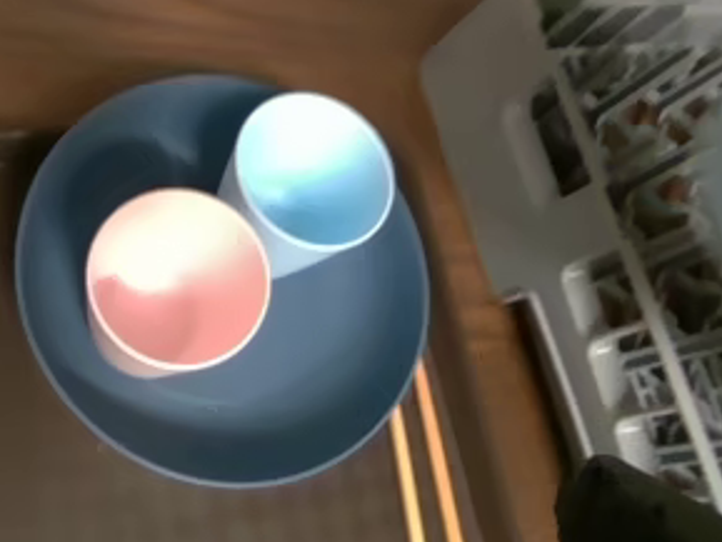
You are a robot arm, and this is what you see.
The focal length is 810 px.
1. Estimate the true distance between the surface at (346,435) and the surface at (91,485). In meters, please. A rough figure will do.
0.12
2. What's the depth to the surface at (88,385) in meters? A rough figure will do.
0.36
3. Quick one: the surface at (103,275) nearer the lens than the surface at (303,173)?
yes
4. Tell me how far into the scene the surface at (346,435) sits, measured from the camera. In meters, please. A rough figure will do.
0.39
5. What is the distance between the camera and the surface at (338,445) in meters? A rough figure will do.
0.38
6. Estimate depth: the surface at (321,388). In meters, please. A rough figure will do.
0.42
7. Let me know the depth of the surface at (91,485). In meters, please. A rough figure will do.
0.37
